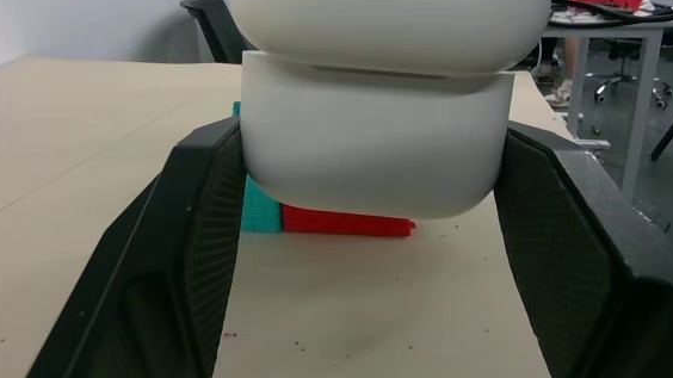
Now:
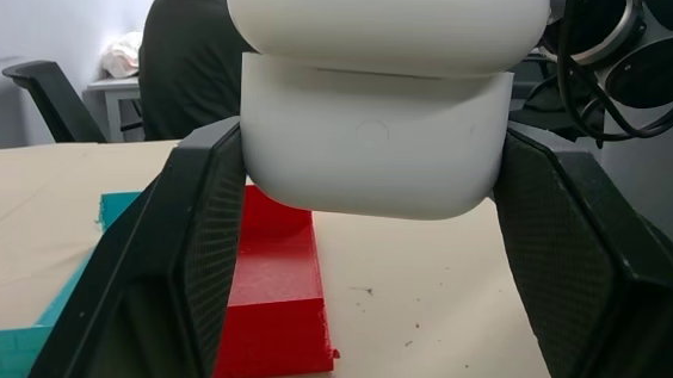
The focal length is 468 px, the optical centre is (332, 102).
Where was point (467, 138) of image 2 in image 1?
moved
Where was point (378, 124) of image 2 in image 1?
moved
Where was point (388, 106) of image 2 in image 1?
moved
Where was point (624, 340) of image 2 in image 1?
on the gripper
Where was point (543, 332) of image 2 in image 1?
on the gripper
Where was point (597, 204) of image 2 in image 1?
on the gripper
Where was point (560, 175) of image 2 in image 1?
on the gripper
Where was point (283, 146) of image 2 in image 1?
moved
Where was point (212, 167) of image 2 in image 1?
on the gripper
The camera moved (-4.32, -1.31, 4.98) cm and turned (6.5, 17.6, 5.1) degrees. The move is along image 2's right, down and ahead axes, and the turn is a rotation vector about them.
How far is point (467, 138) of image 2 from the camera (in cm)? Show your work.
Match in image 1: it moved, so can't triangulate
Estimated depth ~ 8.3 cm
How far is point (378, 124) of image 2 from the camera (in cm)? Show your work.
Match in image 1: it moved, so can't triangulate
Estimated depth ~ 8.5 cm
